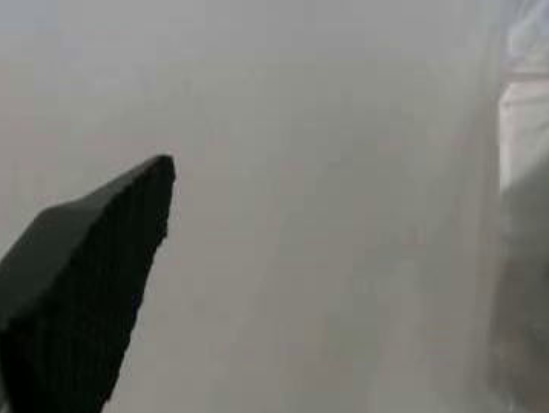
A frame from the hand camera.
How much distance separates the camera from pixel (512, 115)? Somewhere near 0.394m.
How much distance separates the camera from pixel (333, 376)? Somewhere near 0.525m.
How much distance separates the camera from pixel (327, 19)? Somewhere near 0.420m.
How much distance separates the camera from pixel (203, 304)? Somewhere near 0.513m.
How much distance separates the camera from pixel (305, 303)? Somewhere near 0.502m.
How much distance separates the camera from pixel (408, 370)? Somewhere near 0.516m.
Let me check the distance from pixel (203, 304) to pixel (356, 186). Approximately 0.179m.
